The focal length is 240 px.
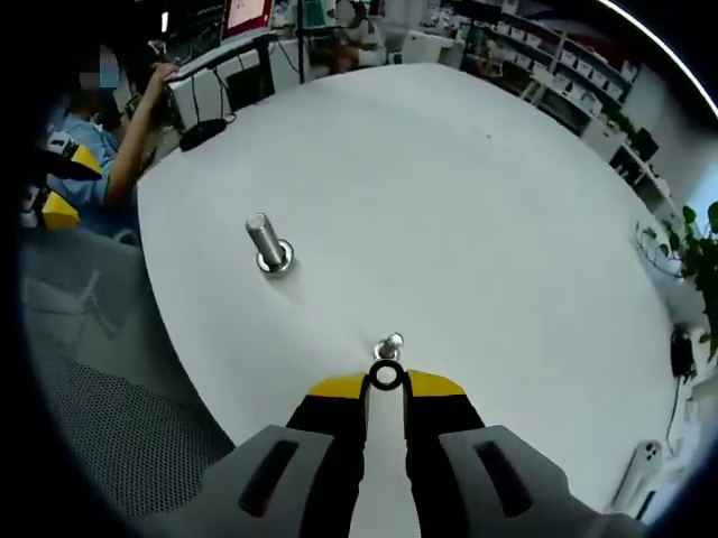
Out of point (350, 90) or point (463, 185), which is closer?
point (463, 185)

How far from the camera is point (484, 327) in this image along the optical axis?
0.662 feet

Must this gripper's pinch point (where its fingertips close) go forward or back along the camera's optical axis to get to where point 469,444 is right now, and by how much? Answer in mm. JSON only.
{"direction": "back", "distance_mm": 79}

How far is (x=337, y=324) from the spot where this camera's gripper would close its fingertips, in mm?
81

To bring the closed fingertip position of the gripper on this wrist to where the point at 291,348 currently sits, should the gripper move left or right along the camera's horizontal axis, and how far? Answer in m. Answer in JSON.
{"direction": "left", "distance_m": 0.083}

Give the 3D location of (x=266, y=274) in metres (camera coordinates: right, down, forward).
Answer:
(-0.107, 0.006, 0.212)

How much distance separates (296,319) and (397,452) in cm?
14.1

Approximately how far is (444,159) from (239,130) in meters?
0.388

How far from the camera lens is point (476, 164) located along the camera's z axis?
327 millimetres

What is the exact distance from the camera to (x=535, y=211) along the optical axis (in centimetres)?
29.1

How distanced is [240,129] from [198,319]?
379 millimetres

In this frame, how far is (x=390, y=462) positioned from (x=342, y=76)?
817mm

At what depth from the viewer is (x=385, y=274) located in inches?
8.71

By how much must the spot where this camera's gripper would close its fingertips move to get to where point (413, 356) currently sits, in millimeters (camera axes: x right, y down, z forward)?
(19, 19, 58)

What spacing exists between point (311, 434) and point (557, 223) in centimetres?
39.4

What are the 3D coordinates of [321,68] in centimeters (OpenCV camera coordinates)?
(-61.2, -217.6, 185.4)

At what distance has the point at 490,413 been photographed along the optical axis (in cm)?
16.3

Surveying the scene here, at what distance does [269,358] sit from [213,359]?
0.059 metres

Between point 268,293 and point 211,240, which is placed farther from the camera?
point 211,240

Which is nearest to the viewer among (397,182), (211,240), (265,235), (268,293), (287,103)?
(265,235)

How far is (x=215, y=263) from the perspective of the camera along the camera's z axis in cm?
21.2

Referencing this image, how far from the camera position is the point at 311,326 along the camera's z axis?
0.192 metres

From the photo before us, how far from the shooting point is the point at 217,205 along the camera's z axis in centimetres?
25.1

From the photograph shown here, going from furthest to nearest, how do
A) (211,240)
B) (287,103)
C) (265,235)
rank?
(287,103), (211,240), (265,235)

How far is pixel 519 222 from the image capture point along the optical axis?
27.4 cm

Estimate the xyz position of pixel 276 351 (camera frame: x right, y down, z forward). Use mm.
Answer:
(-85, 70, 178)

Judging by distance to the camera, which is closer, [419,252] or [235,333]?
[235,333]
